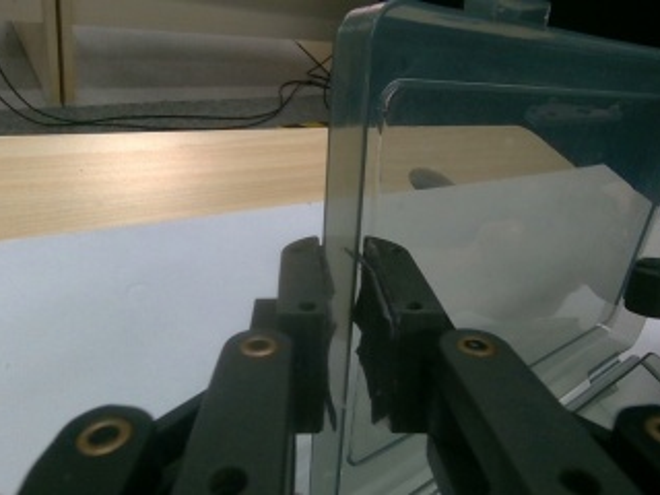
**Order the point at 25,310 and the point at 27,213 by distance to the camera: which is closest?**
The point at 25,310 is nearer.

**What's the spatial distance between the point at 73,388 and the point at 34,178, in inches? A rough figure will do.**
I'd say 6 in.

**I need to know if the point at 52,87 is closer than 40 in to the camera. (Y/N)**
N.

**Could you tell me how far apart the point at 227,102 and the point at 27,213 really are, in inches? A rough figure will do.**
It comes to 59 in.

